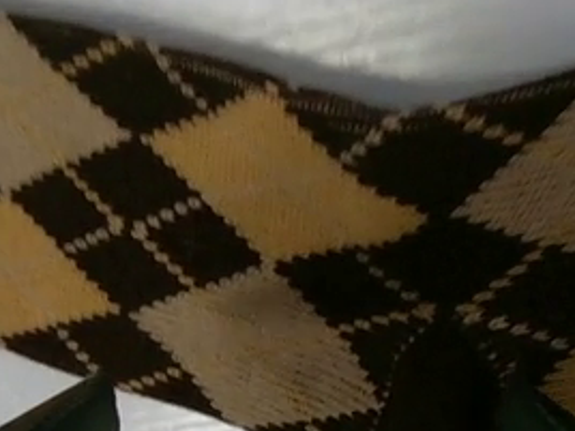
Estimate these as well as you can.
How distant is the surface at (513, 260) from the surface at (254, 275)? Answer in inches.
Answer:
1.9 in
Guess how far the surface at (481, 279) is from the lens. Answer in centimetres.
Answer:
14.4 cm
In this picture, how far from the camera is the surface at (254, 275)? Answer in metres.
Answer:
0.161 m
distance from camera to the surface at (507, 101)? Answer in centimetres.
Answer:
13.3 cm
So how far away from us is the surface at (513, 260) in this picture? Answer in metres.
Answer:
0.140 m
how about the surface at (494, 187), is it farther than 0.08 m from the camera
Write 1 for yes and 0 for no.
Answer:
1
